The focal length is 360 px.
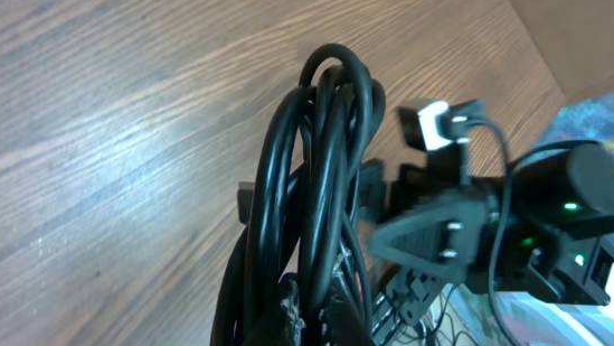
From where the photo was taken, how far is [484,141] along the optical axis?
64.0 centimetres

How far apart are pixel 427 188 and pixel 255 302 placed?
0.246 metres

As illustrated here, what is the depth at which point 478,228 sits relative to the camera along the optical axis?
257mm

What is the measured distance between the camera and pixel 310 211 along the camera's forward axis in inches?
3.49

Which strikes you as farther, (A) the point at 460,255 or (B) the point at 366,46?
(B) the point at 366,46

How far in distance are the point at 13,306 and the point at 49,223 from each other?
0.245 feet

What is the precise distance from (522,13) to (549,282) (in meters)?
0.666

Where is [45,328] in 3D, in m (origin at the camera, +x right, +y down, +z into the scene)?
(-0.236, 0.140, 0.335)

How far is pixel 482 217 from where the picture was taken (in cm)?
25.5

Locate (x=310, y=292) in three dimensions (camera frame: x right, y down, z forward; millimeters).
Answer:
(1, 27, 83)

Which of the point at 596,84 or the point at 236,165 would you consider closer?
the point at 236,165

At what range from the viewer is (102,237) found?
365 millimetres

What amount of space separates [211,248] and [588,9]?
31.59 inches

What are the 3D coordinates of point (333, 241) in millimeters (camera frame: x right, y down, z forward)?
(6, 16, 87)

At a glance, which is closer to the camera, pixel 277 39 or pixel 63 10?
pixel 63 10

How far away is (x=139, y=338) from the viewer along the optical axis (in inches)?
14.37

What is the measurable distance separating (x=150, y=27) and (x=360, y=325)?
0.446m

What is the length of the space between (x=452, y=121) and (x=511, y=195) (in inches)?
3.62

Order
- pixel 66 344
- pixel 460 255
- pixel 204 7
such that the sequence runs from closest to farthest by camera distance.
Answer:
pixel 460 255
pixel 66 344
pixel 204 7

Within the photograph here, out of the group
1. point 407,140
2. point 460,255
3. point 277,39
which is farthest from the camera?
point 277,39

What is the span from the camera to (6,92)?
35.1 cm

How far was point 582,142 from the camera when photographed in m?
0.278

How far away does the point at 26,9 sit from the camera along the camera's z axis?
0.369 m
